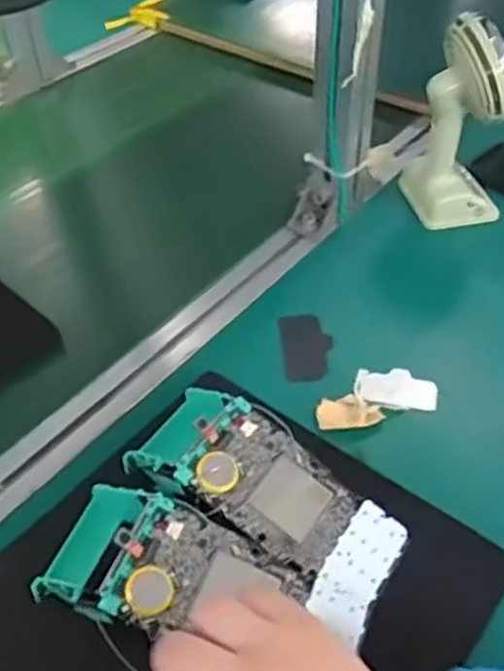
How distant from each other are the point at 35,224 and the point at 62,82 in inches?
9.46

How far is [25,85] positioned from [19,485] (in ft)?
1.821

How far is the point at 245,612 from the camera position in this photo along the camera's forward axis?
0.318 m

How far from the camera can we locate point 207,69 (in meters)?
0.907

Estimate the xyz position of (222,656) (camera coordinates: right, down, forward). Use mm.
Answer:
(-12, 137, 302)

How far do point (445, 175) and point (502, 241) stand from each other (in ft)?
0.265

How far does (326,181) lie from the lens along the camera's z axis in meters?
0.649

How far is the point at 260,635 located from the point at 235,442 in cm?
14.6

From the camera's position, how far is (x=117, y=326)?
0.698m

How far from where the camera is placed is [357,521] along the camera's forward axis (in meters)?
0.428

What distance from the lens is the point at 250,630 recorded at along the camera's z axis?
0.309 m

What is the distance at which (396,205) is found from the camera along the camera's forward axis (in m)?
0.682

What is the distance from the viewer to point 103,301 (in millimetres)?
704

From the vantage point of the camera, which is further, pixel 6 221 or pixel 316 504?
pixel 6 221

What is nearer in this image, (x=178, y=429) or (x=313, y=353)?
(x=178, y=429)

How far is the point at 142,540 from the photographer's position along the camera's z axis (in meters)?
0.389

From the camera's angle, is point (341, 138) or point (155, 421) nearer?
point (155, 421)

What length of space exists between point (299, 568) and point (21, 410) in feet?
0.924

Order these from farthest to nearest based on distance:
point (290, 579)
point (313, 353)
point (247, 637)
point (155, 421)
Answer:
1. point (313, 353)
2. point (155, 421)
3. point (290, 579)
4. point (247, 637)

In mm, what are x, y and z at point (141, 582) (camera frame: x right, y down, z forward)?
(-58, 130, 375)

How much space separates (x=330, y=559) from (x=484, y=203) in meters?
0.396

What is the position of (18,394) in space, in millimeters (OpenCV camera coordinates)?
(-186, 47, 577)

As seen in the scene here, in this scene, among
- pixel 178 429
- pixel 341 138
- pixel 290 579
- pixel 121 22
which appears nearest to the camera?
pixel 290 579
